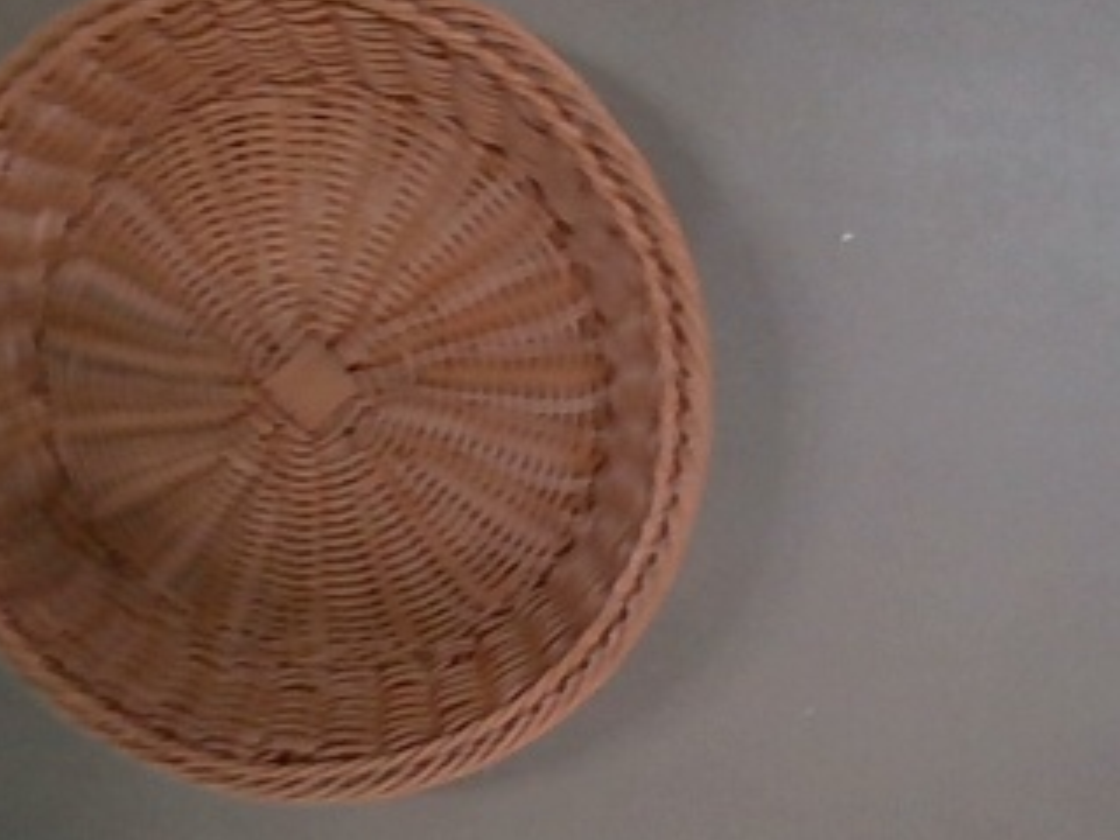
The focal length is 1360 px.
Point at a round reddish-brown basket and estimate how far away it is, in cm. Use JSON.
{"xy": [295, 358], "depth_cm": 50.2}
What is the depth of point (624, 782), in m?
0.54
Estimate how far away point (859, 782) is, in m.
0.53
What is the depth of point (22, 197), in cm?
48.2
